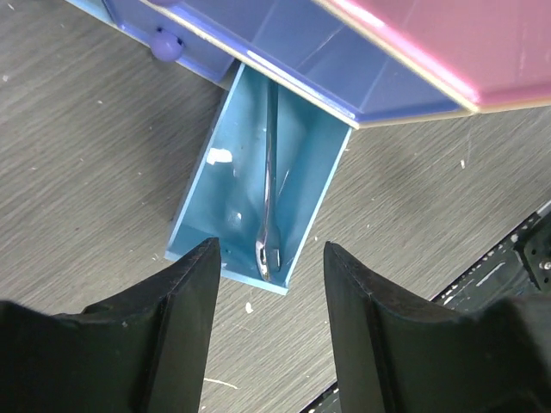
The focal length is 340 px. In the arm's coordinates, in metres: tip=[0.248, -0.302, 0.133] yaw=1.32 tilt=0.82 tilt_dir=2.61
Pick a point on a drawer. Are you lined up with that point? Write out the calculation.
Drawer: at (222, 201)
Spot straight below the gripper: (229, 214)
Offset right in the picture ≈ -0.006 m
Offset up in the picture ≈ 0.010 m
Picture right, in the arm's axes = (cos(yaw), sin(yaw)) = (cos(1.32), sin(1.32)) = (0.248, 0.969)
Picture up, in the arm's axes = (-sin(yaw), cos(yaw)) = (-0.969, 0.248)
Move = offset right × picture right + offset up × picture up = -0.006 × (0.248, 0.969) + 0.010 × (-0.969, 0.248) = (-0.011, -0.003) m
New position = tip + move = (0.248, -0.302) + (-0.011, -0.003) = (0.237, -0.305) m
Distance to move = √((-0.011)² + (-0.003)²) = 0.011 m
Lined up (within 0.02 m)? 0.011 < 0.02, so yes
